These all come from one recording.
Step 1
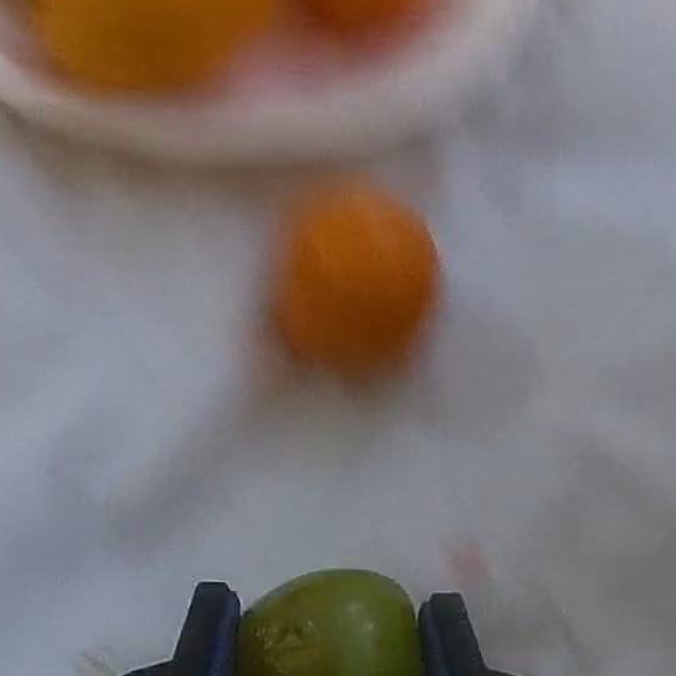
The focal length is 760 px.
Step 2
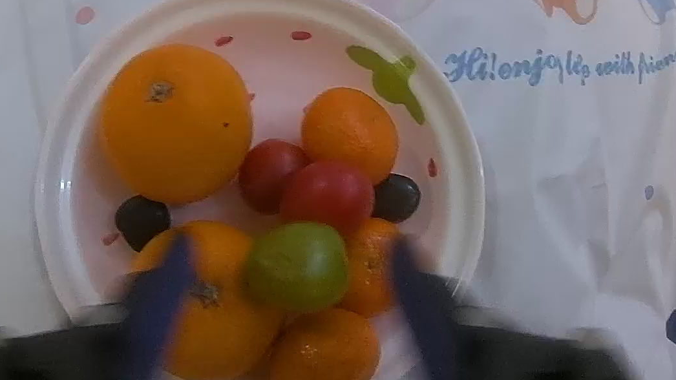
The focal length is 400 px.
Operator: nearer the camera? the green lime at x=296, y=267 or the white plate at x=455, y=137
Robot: the green lime
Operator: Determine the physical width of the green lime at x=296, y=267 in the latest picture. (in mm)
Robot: 33mm
